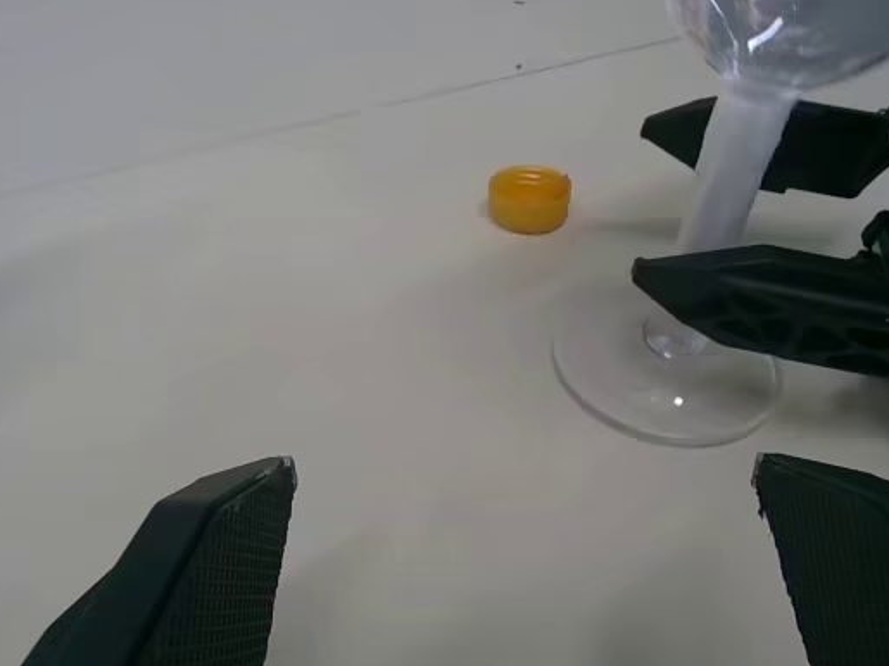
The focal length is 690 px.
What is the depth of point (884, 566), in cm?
7.2
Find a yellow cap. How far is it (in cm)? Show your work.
Location: (529, 197)
Edges: (487, 201), (570, 201)
Apparent span = 570 - 487 = 83 px
True span ~ 2.9 cm
Distance = focal length * true span / apparent span = 690 * 2.9 / 83 = 24.1 cm
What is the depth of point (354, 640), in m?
0.13
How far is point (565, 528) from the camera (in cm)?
16.4
